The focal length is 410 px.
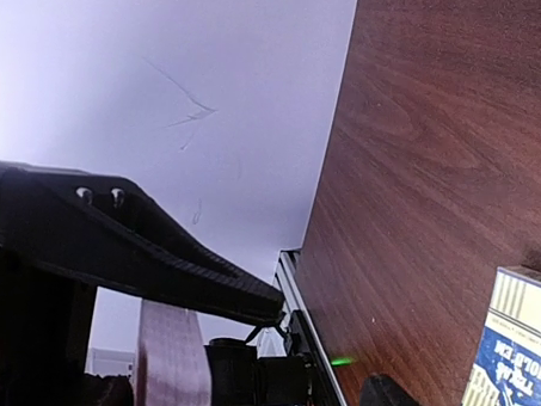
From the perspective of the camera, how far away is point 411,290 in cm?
30.6

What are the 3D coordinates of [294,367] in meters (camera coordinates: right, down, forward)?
(0.029, 0.189, 0.443)

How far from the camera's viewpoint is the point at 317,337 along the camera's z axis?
47.5 centimetres

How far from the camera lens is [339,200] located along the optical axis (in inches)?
17.65

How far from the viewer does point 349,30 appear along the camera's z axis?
47.1 cm

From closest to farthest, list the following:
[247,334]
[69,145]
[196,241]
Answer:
1. [196,241]
2. [69,145]
3. [247,334]

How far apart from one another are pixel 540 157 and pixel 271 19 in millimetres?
364

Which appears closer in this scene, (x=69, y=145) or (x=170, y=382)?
(x=170, y=382)

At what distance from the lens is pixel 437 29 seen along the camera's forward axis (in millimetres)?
282

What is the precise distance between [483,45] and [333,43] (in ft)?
0.88

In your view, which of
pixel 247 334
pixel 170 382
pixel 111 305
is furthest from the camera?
pixel 247 334

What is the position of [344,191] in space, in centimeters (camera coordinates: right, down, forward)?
(8.1, -1.2, 44.2)

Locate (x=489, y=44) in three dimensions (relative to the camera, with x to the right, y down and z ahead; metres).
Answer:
(0.147, -0.102, 0.229)

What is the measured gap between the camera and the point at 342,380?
1.312 ft

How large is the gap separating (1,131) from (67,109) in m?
0.11

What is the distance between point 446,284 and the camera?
26.7cm

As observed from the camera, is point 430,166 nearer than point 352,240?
Yes

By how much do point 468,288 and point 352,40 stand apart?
30.7 cm

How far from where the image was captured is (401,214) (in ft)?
1.08

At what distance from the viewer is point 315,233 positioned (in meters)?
0.51

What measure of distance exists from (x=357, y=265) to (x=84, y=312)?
29.9 centimetres

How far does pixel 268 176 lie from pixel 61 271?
1.556ft

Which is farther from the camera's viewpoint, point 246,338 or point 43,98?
point 246,338
